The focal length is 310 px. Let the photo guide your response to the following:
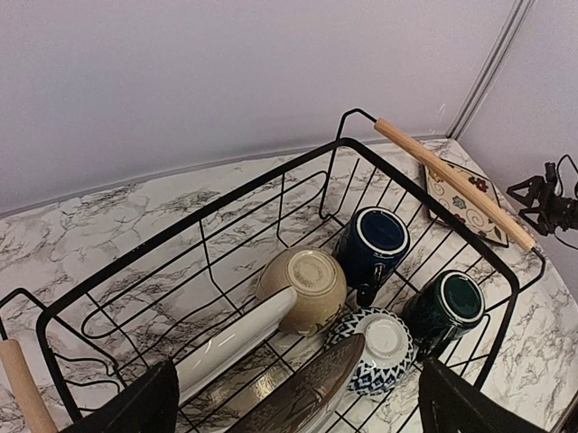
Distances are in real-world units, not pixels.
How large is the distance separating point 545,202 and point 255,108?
571 mm

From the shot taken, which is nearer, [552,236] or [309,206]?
[309,206]

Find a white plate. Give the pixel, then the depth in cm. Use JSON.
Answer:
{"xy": [230, 343], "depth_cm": 18.4}

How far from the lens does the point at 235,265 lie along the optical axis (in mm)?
429

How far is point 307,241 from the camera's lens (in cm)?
47.5

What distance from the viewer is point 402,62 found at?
0.535 meters

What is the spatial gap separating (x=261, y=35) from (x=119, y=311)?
0.443m

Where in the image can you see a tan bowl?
(304, 287)

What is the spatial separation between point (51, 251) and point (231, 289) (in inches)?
11.98

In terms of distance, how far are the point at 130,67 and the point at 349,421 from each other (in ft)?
1.821

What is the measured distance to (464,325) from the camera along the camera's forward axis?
0.305 meters

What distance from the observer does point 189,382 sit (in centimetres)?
16.6

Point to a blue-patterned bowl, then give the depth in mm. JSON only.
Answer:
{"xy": [377, 347], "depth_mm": 309}

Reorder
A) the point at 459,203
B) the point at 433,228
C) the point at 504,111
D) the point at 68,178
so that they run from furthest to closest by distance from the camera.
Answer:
1. the point at 504,111
2. the point at 459,203
3. the point at 433,228
4. the point at 68,178

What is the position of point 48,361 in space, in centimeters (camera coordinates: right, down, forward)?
(-19.8, 11.1, 17.1)

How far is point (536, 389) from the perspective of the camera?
361 millimetres

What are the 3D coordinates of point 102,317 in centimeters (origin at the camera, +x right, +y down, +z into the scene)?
(-25.8, 12.8, 34.0)

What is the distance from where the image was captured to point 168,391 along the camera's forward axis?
0.279ft

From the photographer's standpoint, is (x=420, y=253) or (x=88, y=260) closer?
(x=88, y=260)

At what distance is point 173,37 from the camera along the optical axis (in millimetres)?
345
